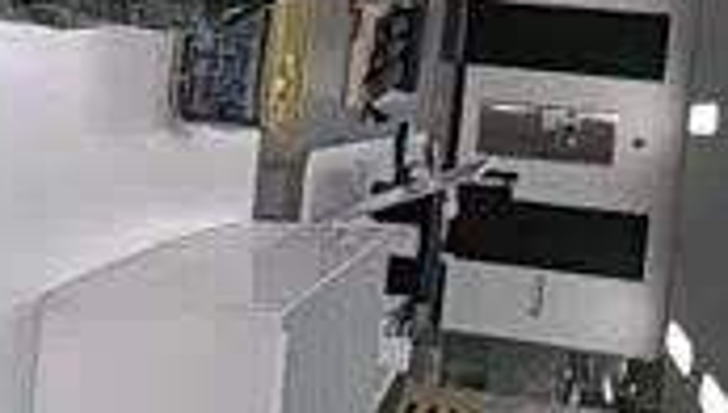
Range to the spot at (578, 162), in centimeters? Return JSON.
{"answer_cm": 1018.5}

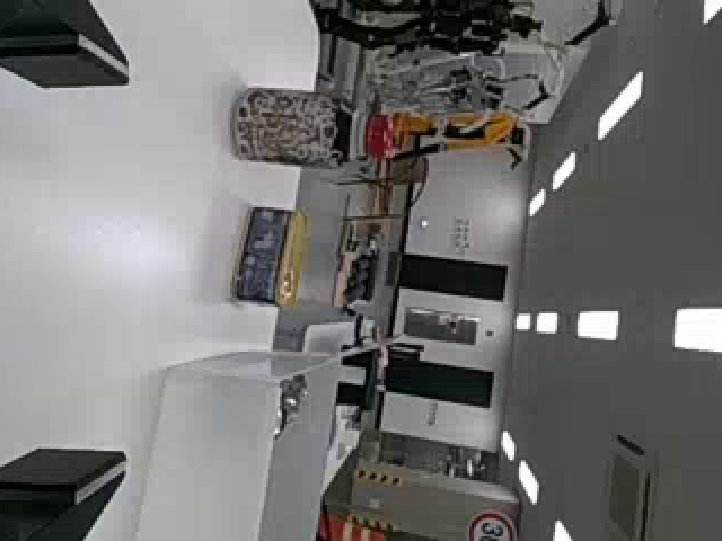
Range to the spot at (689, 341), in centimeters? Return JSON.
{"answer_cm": 323.9}

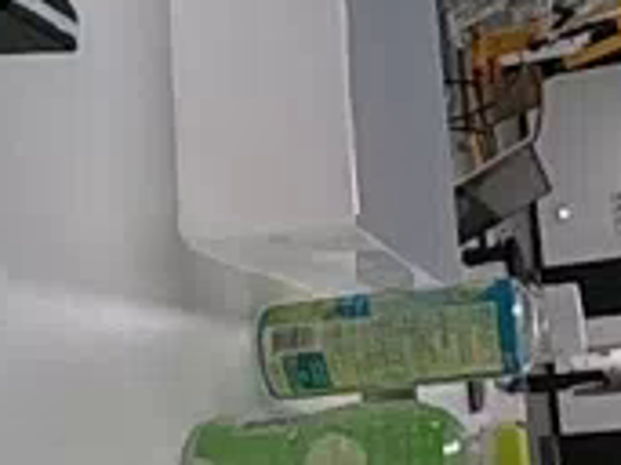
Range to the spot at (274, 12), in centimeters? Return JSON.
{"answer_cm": 44.7}

